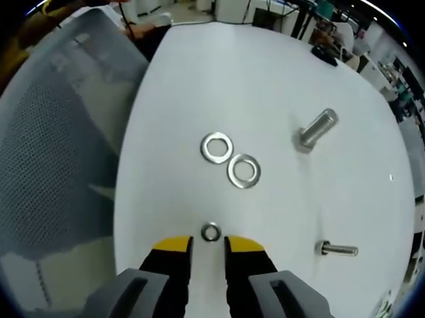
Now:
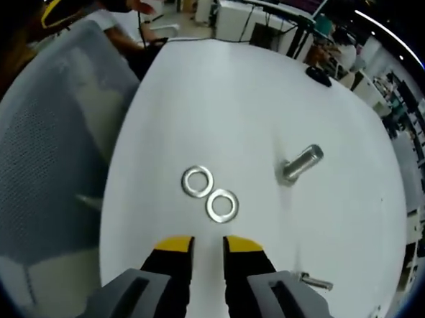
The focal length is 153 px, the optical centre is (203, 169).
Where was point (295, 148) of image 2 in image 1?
[309, 117]
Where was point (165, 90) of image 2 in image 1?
[176, 68]
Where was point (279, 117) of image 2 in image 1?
[289, 90]
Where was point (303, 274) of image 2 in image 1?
[324, 242]
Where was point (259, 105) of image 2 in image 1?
[269, 78]
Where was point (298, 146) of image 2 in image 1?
[310, 116]
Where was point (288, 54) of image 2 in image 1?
[292, 35]
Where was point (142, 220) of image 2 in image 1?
[160, 191]
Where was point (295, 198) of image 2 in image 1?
[313, 165]
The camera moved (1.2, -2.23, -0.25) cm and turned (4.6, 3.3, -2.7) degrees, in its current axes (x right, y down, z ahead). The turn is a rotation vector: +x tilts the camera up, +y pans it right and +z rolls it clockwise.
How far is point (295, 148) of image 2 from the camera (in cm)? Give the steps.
Same point in image 1: (309, 117)
Lens distortion: too large to triangulate
Estimated depth ≈ 19.3 cm
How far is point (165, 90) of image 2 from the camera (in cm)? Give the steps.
Same point in image 1: (176, 68)
Lens distortion: too large to triangulate
Estimated depth ≈ 21.7 cm
